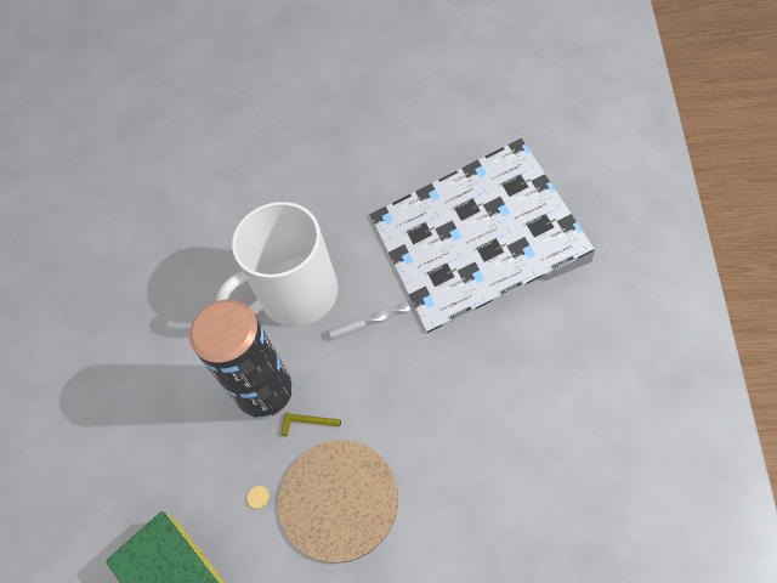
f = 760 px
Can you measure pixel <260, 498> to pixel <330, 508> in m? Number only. 0.062
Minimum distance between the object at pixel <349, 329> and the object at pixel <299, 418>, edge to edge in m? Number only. 0.075
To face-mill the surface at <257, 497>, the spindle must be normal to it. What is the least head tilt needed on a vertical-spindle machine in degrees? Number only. 0
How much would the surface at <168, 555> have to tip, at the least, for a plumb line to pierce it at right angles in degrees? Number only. 0
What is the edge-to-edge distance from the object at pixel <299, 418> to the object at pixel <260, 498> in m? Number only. 0.046
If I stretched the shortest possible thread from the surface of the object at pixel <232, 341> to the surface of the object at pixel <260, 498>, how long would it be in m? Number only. 0.060
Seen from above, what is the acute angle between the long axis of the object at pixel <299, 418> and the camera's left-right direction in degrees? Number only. 9
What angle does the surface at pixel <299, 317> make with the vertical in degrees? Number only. 0
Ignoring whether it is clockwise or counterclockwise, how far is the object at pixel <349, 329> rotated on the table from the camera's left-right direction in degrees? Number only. 20
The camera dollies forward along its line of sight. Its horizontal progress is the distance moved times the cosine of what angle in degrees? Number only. 61
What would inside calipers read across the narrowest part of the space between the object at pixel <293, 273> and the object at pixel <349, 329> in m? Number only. 0.018
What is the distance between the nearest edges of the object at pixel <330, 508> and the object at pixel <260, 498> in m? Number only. 0.009
